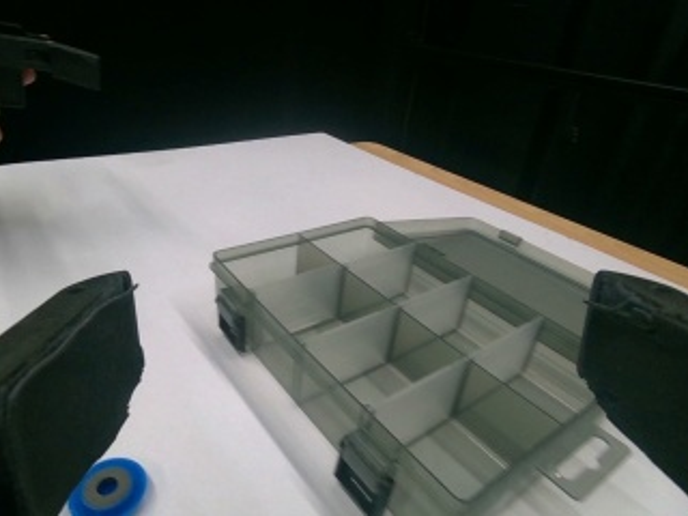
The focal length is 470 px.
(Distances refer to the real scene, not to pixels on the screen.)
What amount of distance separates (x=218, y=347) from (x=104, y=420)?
0.668 ft

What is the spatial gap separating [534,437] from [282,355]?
119 mm

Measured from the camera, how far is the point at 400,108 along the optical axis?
1515 mm

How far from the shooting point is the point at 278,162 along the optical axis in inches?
22.82

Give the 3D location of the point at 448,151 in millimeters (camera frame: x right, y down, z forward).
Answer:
(341, -351, 1566)

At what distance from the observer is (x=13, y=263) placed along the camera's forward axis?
12.58 inches

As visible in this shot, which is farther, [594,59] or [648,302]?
[594,59]

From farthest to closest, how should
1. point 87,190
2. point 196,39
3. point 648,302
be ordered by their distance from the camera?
point 196,39 > point 87,190 > point 648,302

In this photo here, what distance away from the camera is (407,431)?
218 mm

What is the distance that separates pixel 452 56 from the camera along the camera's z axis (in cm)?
131.4

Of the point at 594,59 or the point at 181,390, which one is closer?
the point at 181,390

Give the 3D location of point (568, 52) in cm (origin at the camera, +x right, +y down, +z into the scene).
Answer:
(61.7, -56.6, 132.0)

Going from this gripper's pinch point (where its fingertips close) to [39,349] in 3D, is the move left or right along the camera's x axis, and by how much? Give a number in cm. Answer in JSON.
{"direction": "left", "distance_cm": 4.2}

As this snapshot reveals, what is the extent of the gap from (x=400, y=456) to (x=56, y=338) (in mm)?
138

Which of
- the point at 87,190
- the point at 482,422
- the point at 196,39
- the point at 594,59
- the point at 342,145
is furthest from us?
the point at 594,59

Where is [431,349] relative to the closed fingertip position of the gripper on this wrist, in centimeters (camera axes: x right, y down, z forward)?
(4.3, 4.1, 13.4)

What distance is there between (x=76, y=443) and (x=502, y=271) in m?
0.36

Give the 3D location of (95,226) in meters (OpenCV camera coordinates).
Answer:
(-0.209, -0.026, 0.380)

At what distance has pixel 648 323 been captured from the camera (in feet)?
0.25

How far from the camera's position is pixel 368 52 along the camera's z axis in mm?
1360

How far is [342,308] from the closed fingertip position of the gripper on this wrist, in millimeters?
189

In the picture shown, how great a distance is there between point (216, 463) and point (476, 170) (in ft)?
4.88

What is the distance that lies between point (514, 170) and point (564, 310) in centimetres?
126.2

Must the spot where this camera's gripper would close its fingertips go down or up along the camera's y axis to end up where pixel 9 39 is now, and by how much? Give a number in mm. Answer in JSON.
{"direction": "up", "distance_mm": 154}

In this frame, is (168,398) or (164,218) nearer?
(168,398)

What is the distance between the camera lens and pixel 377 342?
0.846 ft

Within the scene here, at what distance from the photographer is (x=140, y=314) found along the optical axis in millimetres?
287
